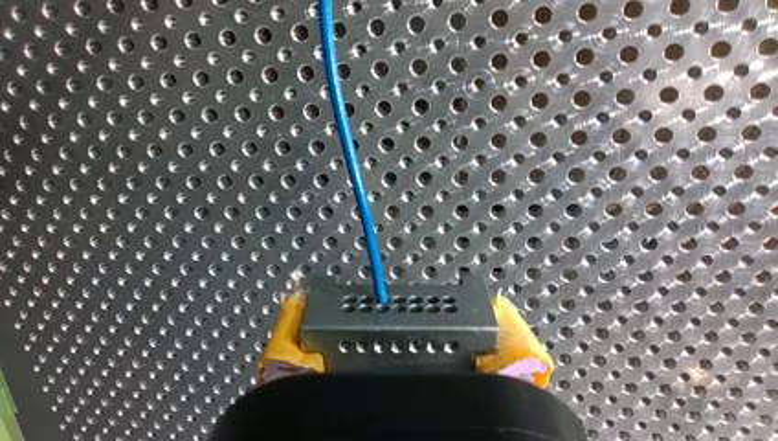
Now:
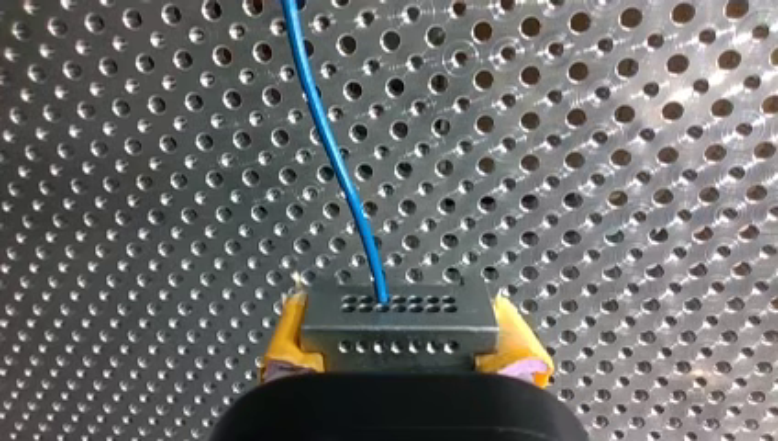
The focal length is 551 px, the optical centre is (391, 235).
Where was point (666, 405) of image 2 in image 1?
[653, 397]
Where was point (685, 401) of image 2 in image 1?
[670, 394]
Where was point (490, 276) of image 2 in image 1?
[498, 276]
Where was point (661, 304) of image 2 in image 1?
[650, 305]
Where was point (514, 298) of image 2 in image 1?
[519, 296]
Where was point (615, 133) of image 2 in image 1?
[612, 152]
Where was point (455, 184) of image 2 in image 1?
[470, 193]
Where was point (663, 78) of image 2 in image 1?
[655, 106]
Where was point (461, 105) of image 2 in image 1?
[477, 124]
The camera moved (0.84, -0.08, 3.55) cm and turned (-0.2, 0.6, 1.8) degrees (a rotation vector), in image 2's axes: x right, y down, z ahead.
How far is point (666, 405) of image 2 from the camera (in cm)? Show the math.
In image 1: (653, 397)
Lens distortion: small
Corrected for the turn = (653, 397) rotated by (0.2, -0.6, -1.8) degrees = (651, 386)
Disparity in y = 386 - 405 = -19 px
Pixels from centre = 386 - 235 = 151 px
Depth = (focal length × move down - pixels from centre × move ahead) / disparity = (551 × (-0.08) - 151 × 3.55) / (-19) = (-44.08 - 536.05) / (-19) = -580.13 / (-19) = 30.5 cm
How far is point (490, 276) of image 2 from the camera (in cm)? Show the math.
In image 1: (498, 276)
Lens distortion: small
Corrected for the turn = (498, 276) rotated by (0.2, -0.6, -1.8) degrees = (493, 271)
Disparity in y = 271 - 276 = -5 px, too small to triangulate
Estimated depth ≈ 29.5 cm
